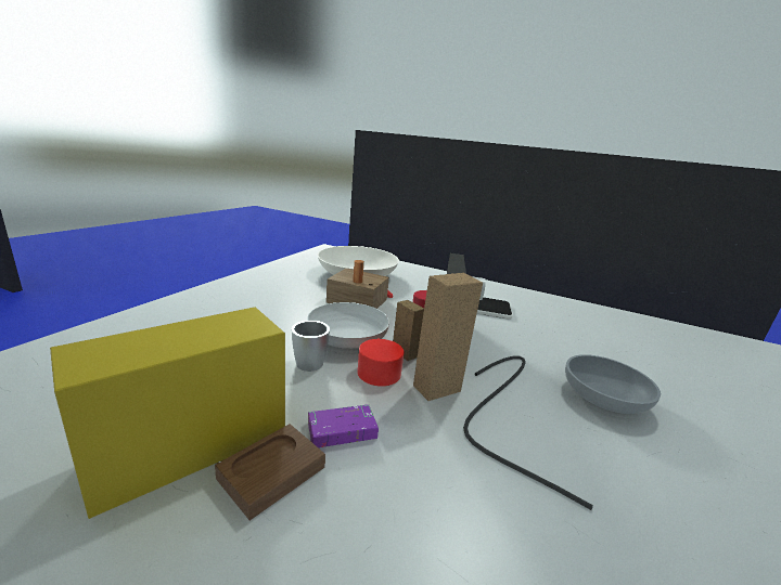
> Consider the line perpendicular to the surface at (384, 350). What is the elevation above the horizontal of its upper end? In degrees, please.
90
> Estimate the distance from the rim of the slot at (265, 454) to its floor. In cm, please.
0.4
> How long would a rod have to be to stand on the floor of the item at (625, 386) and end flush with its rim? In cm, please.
2.9
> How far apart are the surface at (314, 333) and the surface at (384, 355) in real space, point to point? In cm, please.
10.3
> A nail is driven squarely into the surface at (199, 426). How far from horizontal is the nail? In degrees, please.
0
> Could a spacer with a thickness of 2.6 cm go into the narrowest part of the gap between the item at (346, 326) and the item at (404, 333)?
nope
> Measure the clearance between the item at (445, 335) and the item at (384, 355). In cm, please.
1.9
